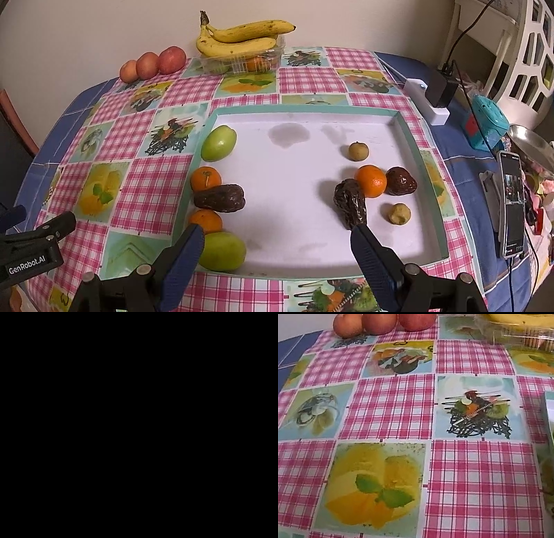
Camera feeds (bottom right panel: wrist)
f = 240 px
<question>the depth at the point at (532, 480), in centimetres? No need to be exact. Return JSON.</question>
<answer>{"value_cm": 23}</answer>
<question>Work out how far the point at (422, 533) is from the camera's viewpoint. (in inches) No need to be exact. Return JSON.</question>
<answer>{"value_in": 8}</answer>
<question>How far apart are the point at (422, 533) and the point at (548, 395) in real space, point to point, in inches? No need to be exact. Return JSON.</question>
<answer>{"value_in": 9}</answer>
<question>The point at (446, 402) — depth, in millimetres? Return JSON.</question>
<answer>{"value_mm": 324}</answer>
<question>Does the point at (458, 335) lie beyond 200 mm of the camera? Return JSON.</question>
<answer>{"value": true}</answer>
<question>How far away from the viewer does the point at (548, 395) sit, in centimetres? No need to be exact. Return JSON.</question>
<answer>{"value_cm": 28}</answer>
